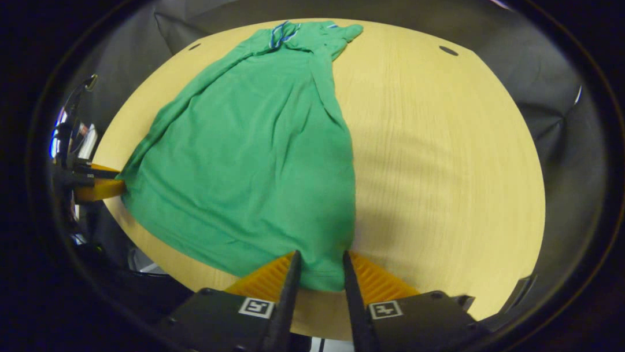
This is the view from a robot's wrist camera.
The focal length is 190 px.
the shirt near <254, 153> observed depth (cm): 17
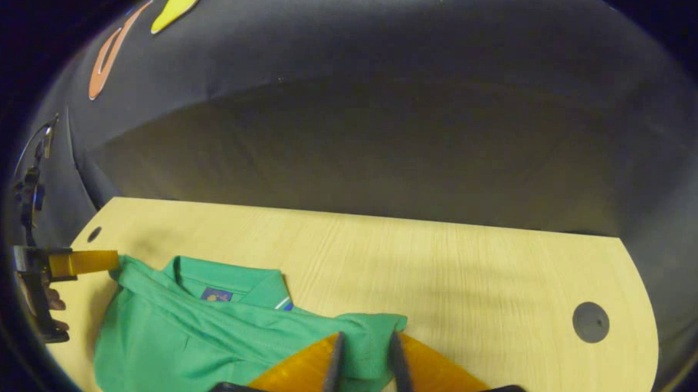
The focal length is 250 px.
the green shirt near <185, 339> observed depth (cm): 14
